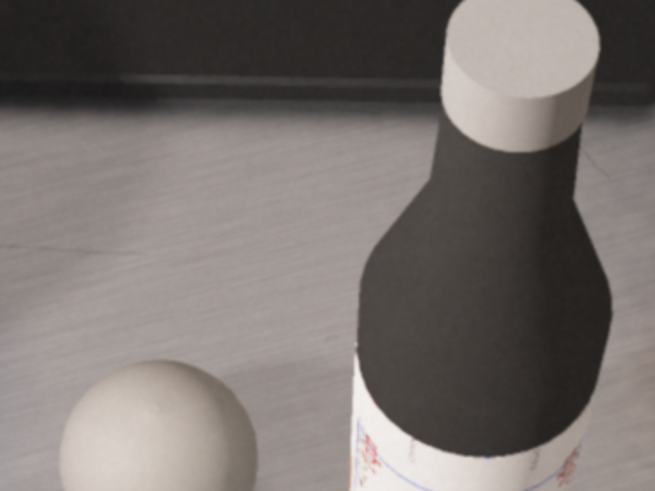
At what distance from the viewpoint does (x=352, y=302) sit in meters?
0.618

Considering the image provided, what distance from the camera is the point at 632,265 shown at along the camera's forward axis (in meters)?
0.627

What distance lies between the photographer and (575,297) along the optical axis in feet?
1.407

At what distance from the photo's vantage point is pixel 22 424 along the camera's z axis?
0.591 meters

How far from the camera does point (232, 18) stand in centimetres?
67.1

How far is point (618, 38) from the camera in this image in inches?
26.28

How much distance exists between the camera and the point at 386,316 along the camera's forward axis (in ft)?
1.442
